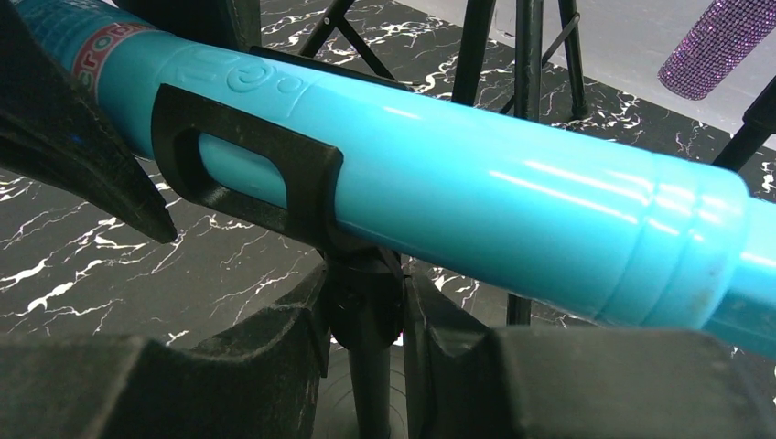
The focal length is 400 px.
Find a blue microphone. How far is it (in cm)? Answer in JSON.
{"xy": [612, 229], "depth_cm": 6.5}
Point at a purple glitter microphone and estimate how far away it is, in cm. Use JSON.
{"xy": [737, 23], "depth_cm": 23.9}
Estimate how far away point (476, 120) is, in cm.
7.7
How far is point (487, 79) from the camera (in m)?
0.524
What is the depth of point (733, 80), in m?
0.450
